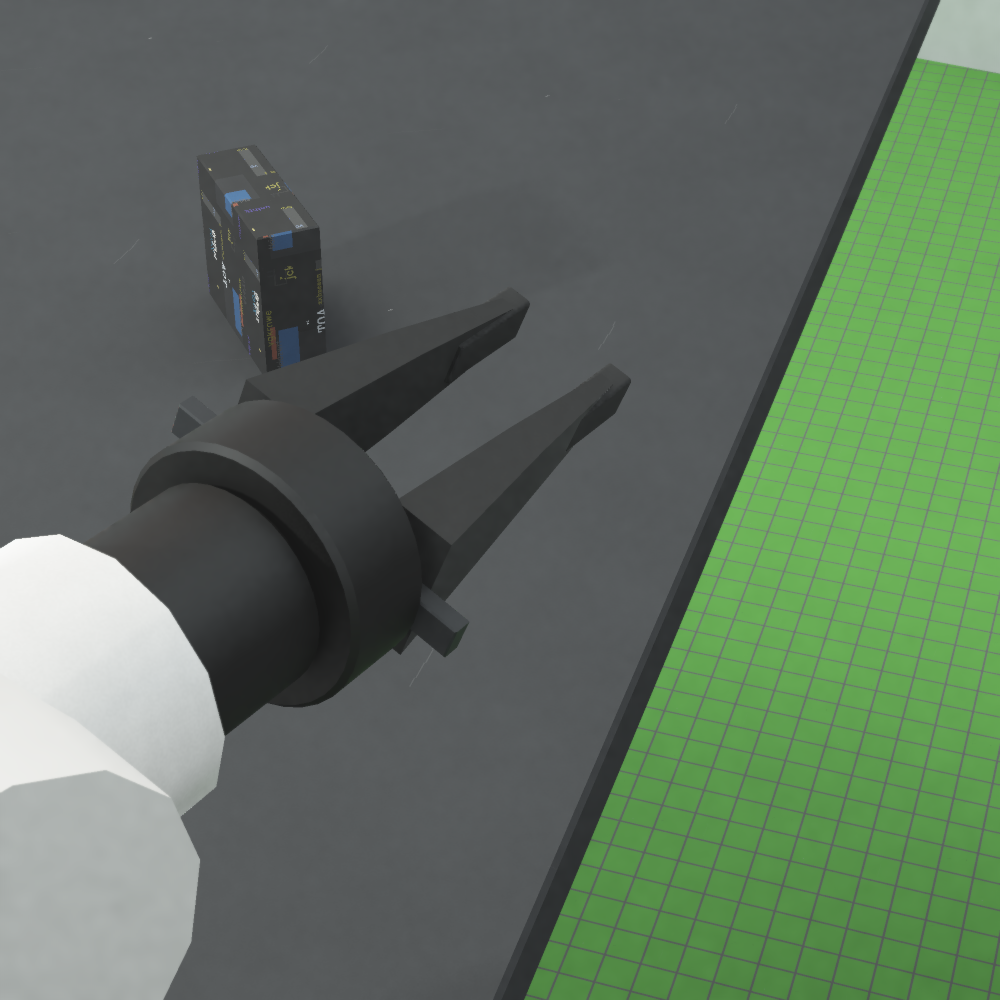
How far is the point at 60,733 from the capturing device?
1.284ft

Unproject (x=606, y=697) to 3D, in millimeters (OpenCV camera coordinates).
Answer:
(38, 71, 755)

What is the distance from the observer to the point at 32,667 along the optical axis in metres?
0.42

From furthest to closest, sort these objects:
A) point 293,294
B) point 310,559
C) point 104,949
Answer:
point 293,294
point 310,559
point 104,949

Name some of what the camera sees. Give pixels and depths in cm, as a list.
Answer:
- box [262, 258]: 88.6 cm

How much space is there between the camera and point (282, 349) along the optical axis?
91.6 centimetres

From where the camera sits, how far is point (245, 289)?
91.9 cm

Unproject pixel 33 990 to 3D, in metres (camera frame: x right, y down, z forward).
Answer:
(-0.088, 0.093, 0.396)

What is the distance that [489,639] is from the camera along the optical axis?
781 millimetres

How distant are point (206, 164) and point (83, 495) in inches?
6.81

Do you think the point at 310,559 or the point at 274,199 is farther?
the point at 274,199

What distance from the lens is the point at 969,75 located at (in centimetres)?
323.4

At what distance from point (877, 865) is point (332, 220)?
1.05 m

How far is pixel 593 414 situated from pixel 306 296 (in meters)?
0.35

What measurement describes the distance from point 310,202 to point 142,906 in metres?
0.69

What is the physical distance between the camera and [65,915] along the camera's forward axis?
0.39 metres

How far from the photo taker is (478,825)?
2.304ft

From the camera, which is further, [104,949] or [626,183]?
[626,183]
